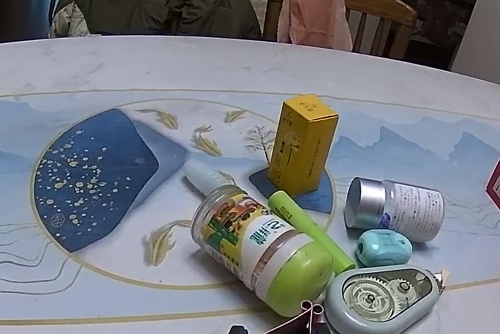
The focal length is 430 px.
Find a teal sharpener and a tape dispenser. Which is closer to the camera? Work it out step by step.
Teal sharpener: pixel (384, 249), depth ≈ 29.1 cm
Tape dispenser: pixel (378, 304), depth ≈ 26.2 cm
Compare the depths: 26.2 < 29.1
Answer: tape dispenser
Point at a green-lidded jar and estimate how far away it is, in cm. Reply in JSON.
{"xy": [262, 243], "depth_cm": 24.1}
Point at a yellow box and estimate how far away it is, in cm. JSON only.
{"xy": [303, 147], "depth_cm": 31.7}
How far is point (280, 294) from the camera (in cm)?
23.5
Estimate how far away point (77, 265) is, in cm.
25.5
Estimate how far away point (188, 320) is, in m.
0.243
